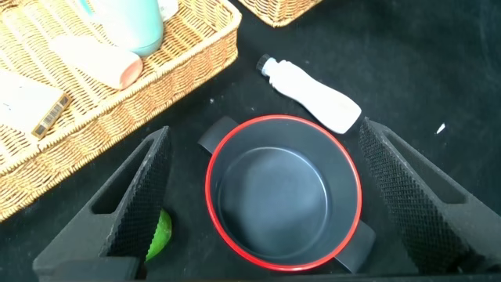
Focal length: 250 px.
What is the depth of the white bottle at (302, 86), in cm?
33.5
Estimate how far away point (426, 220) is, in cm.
7.9
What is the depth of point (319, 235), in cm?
27.8
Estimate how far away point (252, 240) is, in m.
0.275
